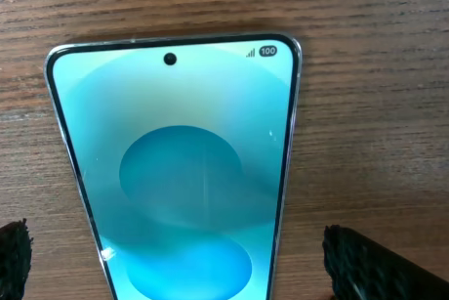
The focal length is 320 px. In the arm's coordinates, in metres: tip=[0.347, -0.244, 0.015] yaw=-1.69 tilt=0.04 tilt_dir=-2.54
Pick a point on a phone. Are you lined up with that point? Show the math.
Phone: at (176, 106)
Where the gripper would land: (180, 202)
Error right in the image ~ -0.001 m
Error up in the image ~ 0.037 m
Image right, in the arm's axes = (cos(yaw), sin(yaw)) = (cos(-1.69), sin(-1.69)) = (-0.119, -0.993)
Image up, in the arm's axes = (-sin(yaw), cos(yaw)) = (0.993, -0.119)
Move = error right * image right + error up * image up = -0.001 * (-0.119, -0.993) + 0.037 * (0.993, -0.119) = (0.037, -0.003) m
Target = tip + move = (0.347, -0.244) + (0.037, -0.003) = (0.384, -0.247) m
Distance to move = sqrt(0.037**2 + (-0.003)**2) = 0.037 m
Lined up (within 0.02 m)? 0.037 >= 0.02, so no
